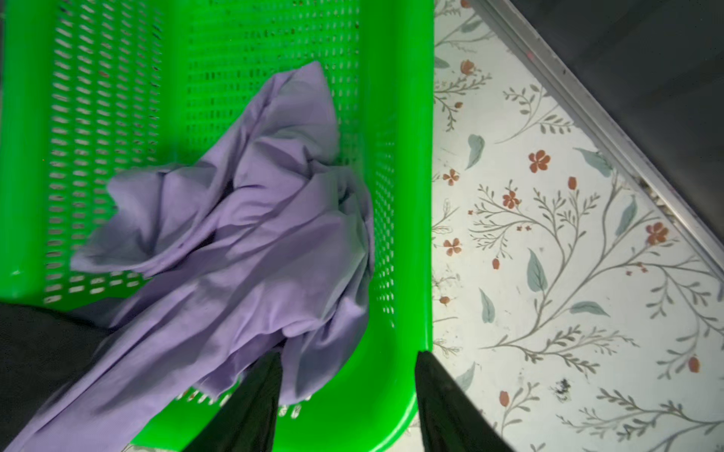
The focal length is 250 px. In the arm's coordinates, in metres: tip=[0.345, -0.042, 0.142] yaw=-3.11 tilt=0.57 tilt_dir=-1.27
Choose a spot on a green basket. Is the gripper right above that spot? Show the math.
Green basket: pixel (132, 79)
Going straight down, the gripper lands at: (366, 310)
Gap right in the picture ~ -0.201 m
Gap up in the picture ~ 0.174 m
Picture right, in the arm's axes = (cos(yaw), sin(yaw)) = (cos(-3.11), sin(-3.11)) = (-1.000, -0.032)
Picture up, in the arm's axes = (-sin(yaw), cos(yaw)) = (0.032, -1.000)
Move = gap right * picture right + gap up * picture up = -0.201 * (-1.000, -0.032) + 0.174 * (0.032, -1.000) = (0.207, -0.168) m
Goal = tip + move = (0.345, -0.042) + (0.207, -0.168) = (0.552, -0.210) m
Length of the move = sqrt(0.207**2 + (-0.168)**2) = 0.267 m
Lined up (within 0.02 m)? 0.267 >= 0.02, so no
